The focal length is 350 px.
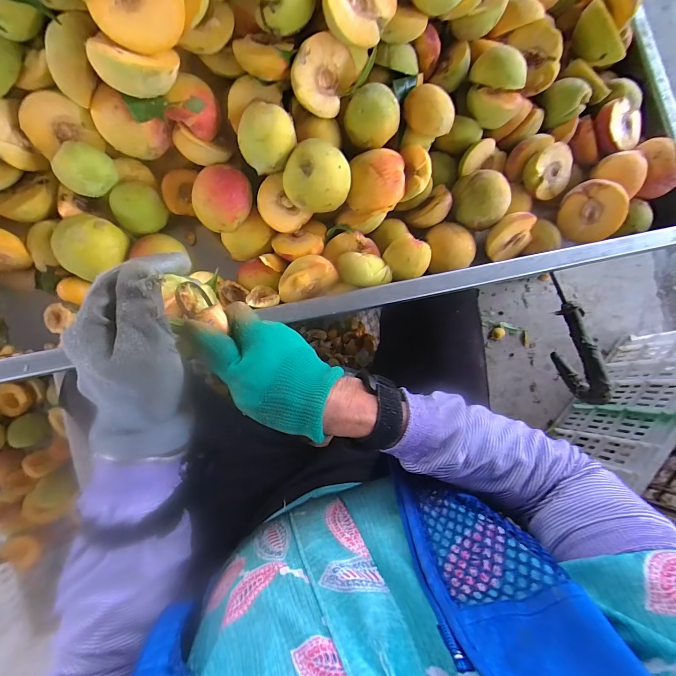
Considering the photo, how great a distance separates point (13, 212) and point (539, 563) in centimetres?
54.1

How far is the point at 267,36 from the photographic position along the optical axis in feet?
1.06

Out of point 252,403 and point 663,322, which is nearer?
point 252,403

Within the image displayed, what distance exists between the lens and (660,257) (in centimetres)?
95.9

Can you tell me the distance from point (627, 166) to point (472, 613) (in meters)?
0.49

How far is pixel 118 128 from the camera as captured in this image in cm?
32.8

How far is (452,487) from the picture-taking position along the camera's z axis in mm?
269

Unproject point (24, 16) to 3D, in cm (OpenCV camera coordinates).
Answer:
(-25.4, -26.0, 28.0)

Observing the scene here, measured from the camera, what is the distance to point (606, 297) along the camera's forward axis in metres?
0.93

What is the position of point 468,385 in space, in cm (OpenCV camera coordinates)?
(16.8, 6.1, 44.6)

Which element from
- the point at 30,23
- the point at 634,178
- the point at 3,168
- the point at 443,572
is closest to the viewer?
the point at 443,572

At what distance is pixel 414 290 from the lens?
0.38m

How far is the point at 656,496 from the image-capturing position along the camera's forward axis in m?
0.59

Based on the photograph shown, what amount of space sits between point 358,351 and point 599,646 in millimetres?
519

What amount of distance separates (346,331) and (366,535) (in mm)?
458

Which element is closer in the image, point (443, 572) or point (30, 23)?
point (443, 572)

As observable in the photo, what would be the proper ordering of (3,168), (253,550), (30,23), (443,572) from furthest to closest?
(3,168)
(30,23)
(253,550)
(443,572)

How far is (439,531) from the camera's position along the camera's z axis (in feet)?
0.77

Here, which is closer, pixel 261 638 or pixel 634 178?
pixel 261 638

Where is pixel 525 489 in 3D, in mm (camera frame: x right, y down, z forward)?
(143, 115, 263)

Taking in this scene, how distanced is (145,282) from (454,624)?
26.4 centimetres

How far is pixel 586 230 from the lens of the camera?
429 millimetres

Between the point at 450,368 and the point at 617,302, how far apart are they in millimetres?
793
